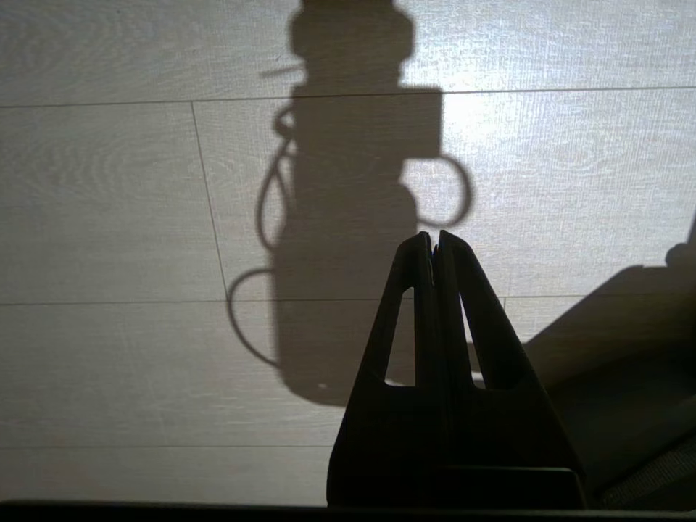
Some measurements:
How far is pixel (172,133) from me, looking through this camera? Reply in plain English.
439 mm.
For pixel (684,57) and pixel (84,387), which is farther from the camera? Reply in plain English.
It would be pixel (84,387).
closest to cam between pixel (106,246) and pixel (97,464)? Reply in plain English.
Pixel (106,246) is closest.
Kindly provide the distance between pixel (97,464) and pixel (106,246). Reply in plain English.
My estimate is 307 mm.
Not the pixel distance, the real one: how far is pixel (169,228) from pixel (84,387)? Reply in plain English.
That's roughly 238 mm.
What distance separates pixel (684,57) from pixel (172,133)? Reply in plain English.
I get 442 mm.
